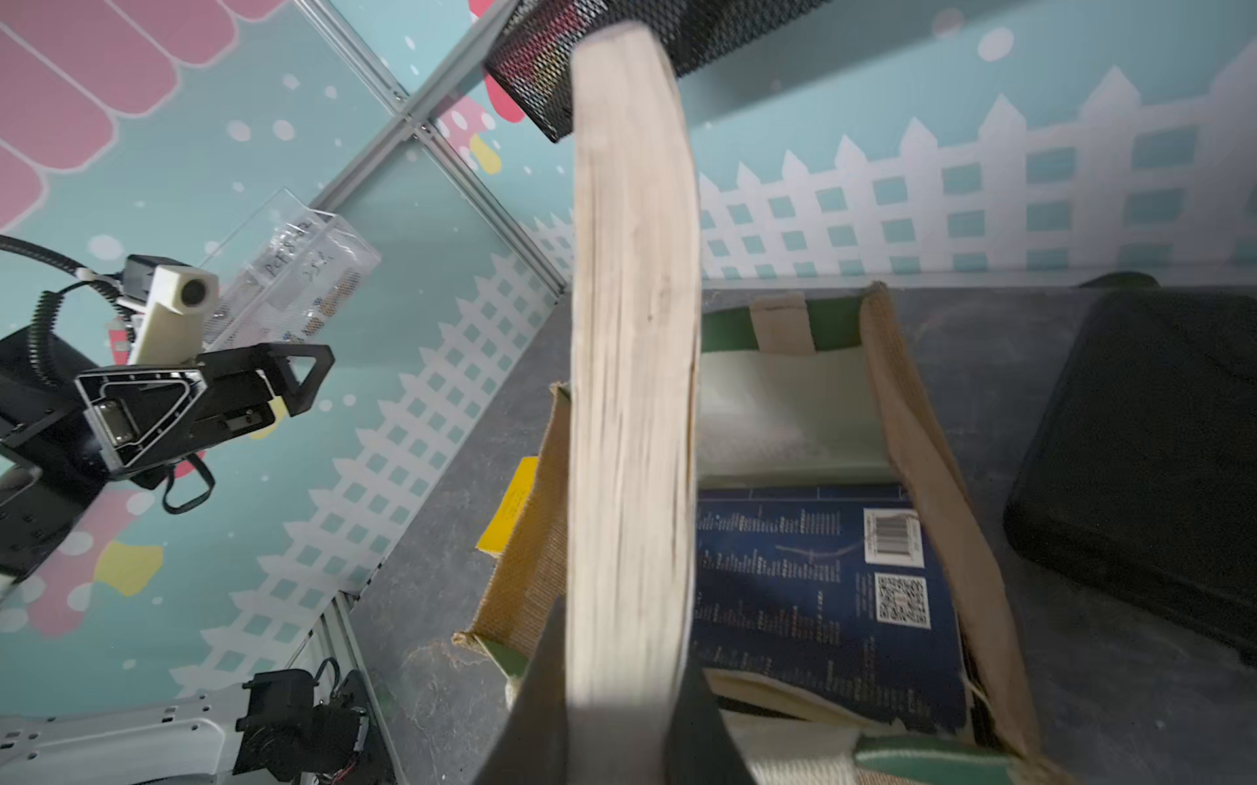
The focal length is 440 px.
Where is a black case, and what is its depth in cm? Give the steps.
Position in the image: (1132, 502)
Edges: (1130, 291), (1130, 601)
Size in pixels = 601 − 291 = 310 px
Physical size ≈ 19.2 cm
Depth = focal length × physical size ÷ size in pixels = 440 × 19.2 ÷ 310 = 27.3 cm
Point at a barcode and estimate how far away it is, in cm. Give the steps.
Position in the image: (892, 527)
Edges: (894, 509), (894, 565)
Size in pixels = 565 − 509 = 56 px
Physical size ≈ 3.2 cm
Depth = focal length × physical size ÷ size in pixels = 440 × 3.2 ÷ 56 = 25.1 cm
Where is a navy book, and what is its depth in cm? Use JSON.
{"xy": [822, 595], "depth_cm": 26.6}
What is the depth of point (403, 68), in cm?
73.4
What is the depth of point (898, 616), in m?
0.240
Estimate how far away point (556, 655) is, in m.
0.066
